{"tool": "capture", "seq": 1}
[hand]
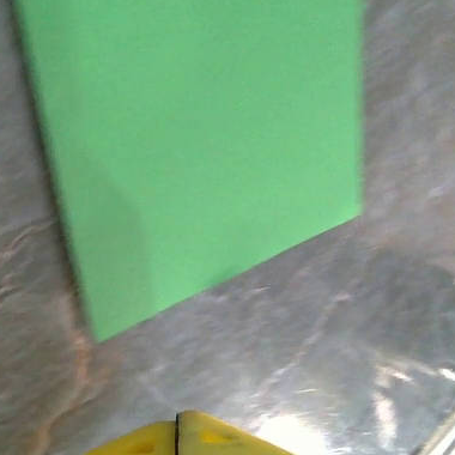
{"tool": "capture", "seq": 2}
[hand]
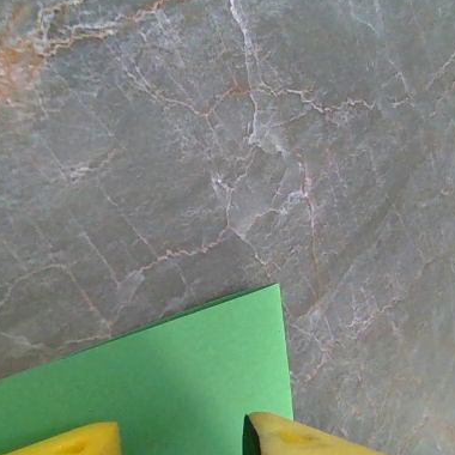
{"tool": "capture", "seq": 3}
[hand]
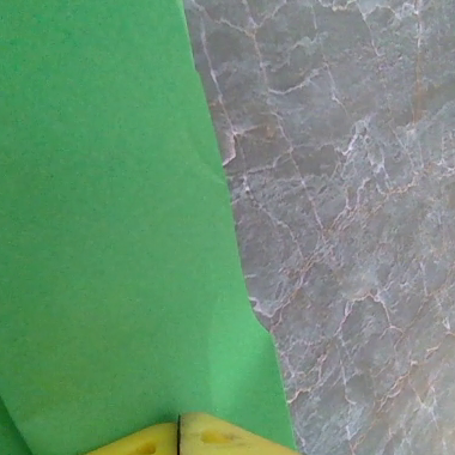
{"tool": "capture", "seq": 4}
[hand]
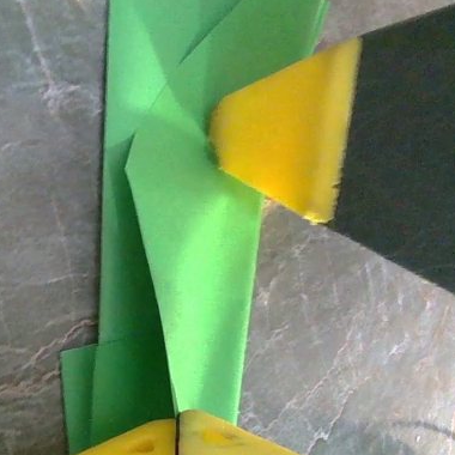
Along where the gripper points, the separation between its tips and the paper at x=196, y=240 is 3.6 centimetres.
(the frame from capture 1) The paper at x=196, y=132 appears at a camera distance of 10.1 centimetres.
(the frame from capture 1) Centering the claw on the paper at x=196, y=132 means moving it 0.2 centimetres to the right and 5.4 centimetres up.
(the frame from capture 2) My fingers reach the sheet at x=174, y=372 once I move 0.2 centimetres to the left, 0.6 centimetres up and 1.3 centimetres forward.
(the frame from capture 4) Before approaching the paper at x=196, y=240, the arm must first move 0.3 centimetres to the right and 2.8 centimetres up.
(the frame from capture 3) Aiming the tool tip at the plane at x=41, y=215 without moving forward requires 2.1 centimetres to the left and 4.8 centimetres up.
